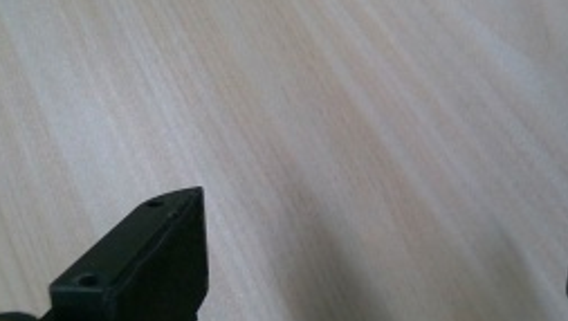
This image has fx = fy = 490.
Depth estimate for pixel (465, 23), please. (Unit: millimeters)
131
quick q: pixel (46, 290) under 300 millimeters from the cam?
Yes
Pixel (495, 75) and pixel (46, 149): which is further from the camera?
pixel (46, 149)
What's the depth of pixel (387, 113) in this frame (millimeters)?
131
